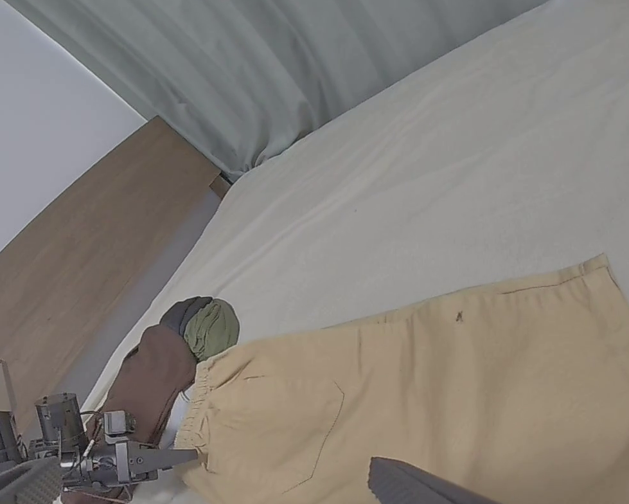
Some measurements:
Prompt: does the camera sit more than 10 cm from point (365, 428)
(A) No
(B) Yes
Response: (B) Yes

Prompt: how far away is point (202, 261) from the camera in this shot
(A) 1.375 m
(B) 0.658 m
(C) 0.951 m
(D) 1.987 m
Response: (C) 0.951 m

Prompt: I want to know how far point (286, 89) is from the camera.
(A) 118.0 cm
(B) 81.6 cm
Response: (A) 118.0 cm

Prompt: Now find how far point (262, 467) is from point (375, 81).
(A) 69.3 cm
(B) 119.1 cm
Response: (B) 119.1 cm

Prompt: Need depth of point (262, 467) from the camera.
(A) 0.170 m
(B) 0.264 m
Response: (B) 0.264 m

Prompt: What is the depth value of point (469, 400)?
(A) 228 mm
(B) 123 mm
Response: (A) 228 mm

